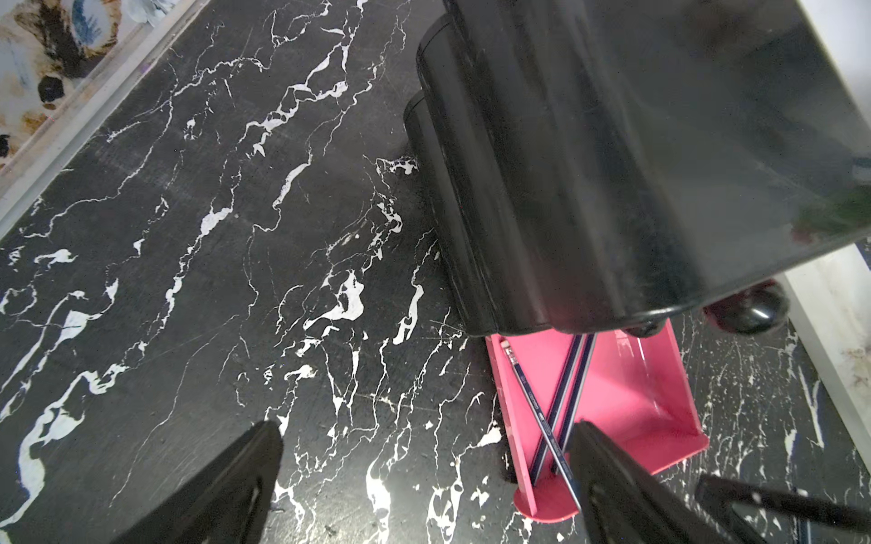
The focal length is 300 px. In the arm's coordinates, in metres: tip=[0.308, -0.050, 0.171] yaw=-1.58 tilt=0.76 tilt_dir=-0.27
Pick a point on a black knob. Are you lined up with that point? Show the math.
Black knob: pixel (754, 310)
Going straight down, the gripper lands at: (381, 387)
Offset right in the picture ≈ 0.156 m
Offset up in the picture ≈ 0.040 m
Picture right, in the arm's axes = (cos(yaw), sin(yaw)) = (cos(-1.58), sin(-1.58)) = (-0.009, -1.000)
Picture up, in the arm's axes = (-sin(yaw), cos(yaw)) = (1.000, -0.009)
Move = offset right * picture right + offset up * picture up = 0.156 * (-0.009, -1.000) + 0.040 * (1.000, -0.009) = (0.039, -0.156) m
New position = tip + move = (0.308, -0.050) + (0.039, -0.156) = (0.347, -0.206) m
Distance to move = sqrt(0.039^2 + (-0.156)^2) = 0.161 m
Lined up (within 0.02 m)? 0.161 >= 0.02, so no
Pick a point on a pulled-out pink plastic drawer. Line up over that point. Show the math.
Pulled-out pink plastic drawer: pixel (636, 397)
Going straight down, the gripper lands at: (381, 387)
Offset right in the picture ≈ 0.239 m
Offset up in the picture ≈ -0.015 m
Picture right, in the arm's axes = (cos(yaw), sin(yaw)) = (cos(-1.58), sin(-1.58)) = (-0.009, -1.000)
Picture up, in the arm's axes = (-sin(yaw), cos(yaw)) = (1.000, -0.009)
Move = offset right * picture right + offset up * picture up = 0.239 * (-0.009, -1.000) + (-0.015) * (1.000, -0.009) = (-0.017, -0.239) m
New position = tip + move = (0.308, -0.050) + (-0.017, -0.239) = (0.291, -0.289) m
Distance to move = sqrt((-0.017)^2 + (-0.239)^2) = 0.240 m
Lined up before moving (within 0.02 m)? 0.240 >= 0.02, so no
